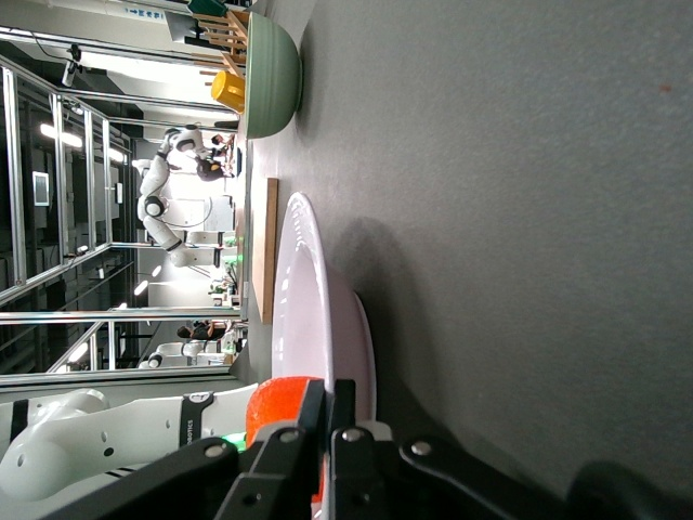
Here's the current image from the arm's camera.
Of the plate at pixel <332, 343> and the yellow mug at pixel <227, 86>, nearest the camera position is the plate.
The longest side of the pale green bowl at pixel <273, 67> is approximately 11.1 cm.
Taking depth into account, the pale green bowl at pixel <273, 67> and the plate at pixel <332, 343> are 34.7 cm apart.
